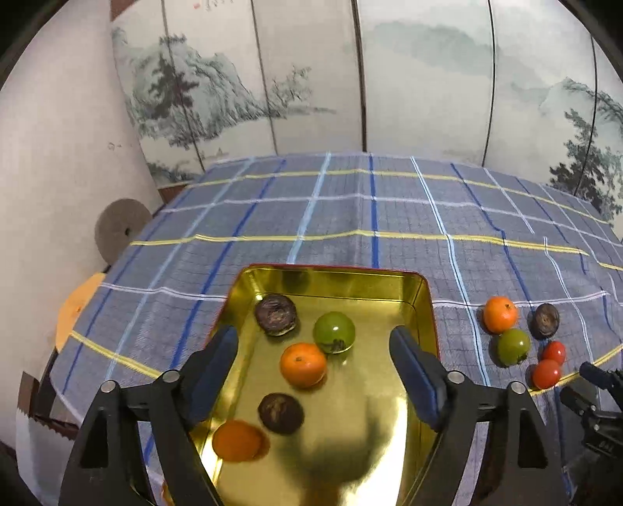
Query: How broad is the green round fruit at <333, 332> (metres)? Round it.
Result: 0.04 metres
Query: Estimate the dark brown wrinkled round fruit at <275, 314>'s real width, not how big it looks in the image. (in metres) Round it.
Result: 0.04 metres
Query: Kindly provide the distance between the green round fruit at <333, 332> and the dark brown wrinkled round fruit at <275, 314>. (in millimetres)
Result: 58 millimetres
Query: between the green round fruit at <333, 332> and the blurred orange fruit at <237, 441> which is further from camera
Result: the green round fruit
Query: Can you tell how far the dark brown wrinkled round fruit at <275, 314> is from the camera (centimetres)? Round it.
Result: 21 centimetres
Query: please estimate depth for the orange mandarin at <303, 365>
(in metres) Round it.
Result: 0.17 metres
